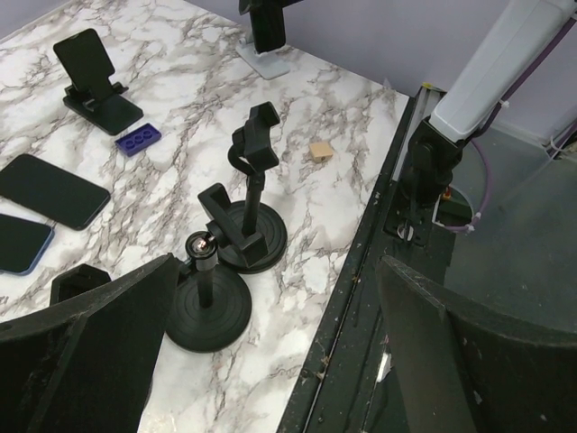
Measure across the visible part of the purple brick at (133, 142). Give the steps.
True size ≈ 6.5 cm
Edges: (120, 150), (157, 130)
Apparent size = √((157 - 120)² + (150 - 130)²) = 42 px
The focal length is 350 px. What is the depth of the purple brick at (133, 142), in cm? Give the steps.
Distance = focal length · true size / apparent size = 350 · 6.5 / 42 = 54.2 cm
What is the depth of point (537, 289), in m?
0.544
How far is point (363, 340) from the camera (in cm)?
46.0
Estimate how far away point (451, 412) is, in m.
0.082
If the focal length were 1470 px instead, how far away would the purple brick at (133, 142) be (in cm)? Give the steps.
Distance = focal length · true size / apparent size = 1470 · 6.5 / 42 = 227.5 cm
